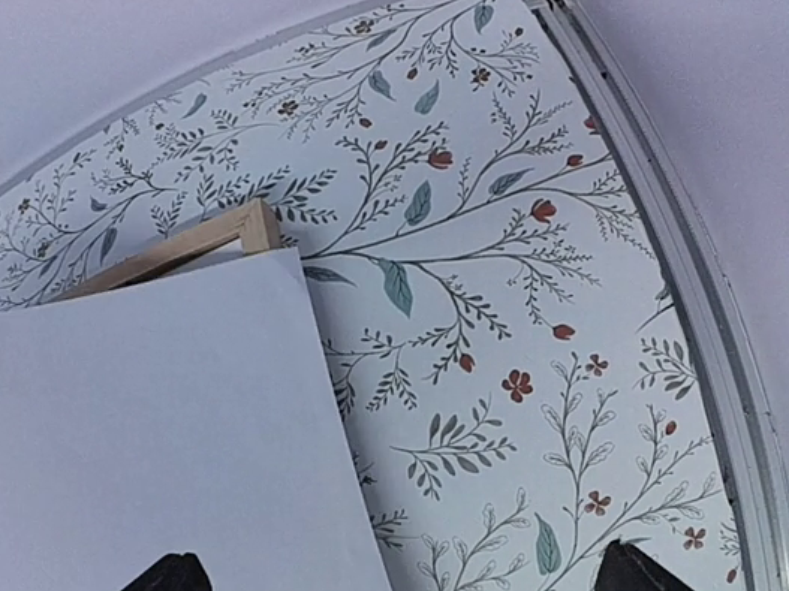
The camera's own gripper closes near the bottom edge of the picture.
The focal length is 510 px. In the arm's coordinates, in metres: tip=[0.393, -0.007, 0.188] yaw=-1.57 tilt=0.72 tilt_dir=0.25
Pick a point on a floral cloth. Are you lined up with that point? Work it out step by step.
Floral cloth: pixel (421, 142)
Going straight down, the gripper lands at: (470, 500)
Offset right in the image ~ -0.017 m
Offset up in the image ~ 0.222 m
Image right, in the arm's axes = (cos(yaw), sin(yaw)) = (cos(-1.57), sin(-1.57)) = (0.001, -1.000)
Image up, in the arm's axes = (-sin(yaw), cos(yaw)) = (1.000, 0.001)
Move = offset right * image right + offset up * image up = -0.017 * (0.001, -1.000) + 0.222 * (1.000, 0.001) = (0.222, 0.017) m
Goal = tip + move = (0.393, -0.007) + (0.222, 0.017) = (0.615, 0.010) m
Distance to move = sqrt(0.222**2 + 0.017**2) = 0.223 m
Lined up (within 0.02 m)? 0.223 >= 0.02, so no
